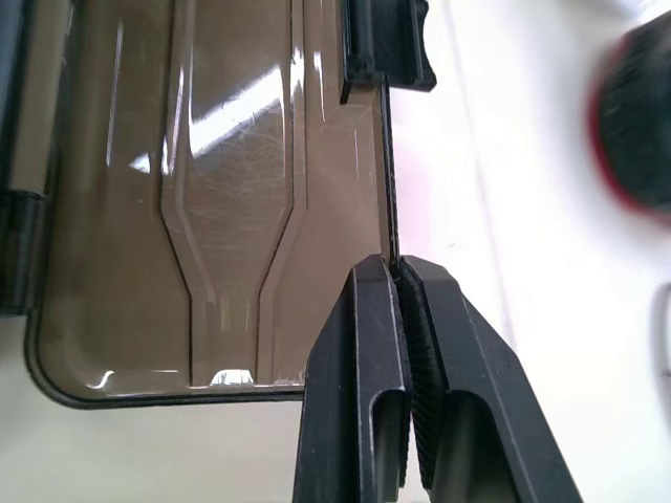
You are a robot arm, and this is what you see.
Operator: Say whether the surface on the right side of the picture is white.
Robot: Yes, the surface there is white.
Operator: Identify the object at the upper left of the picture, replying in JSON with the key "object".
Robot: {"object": "plastic case with a translucent brown lid"}
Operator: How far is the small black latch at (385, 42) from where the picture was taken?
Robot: Around 108 millimetres
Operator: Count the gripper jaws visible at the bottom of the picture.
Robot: Two jaws
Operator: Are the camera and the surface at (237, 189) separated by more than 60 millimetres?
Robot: Yes
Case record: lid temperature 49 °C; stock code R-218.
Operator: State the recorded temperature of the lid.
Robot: 49 °C
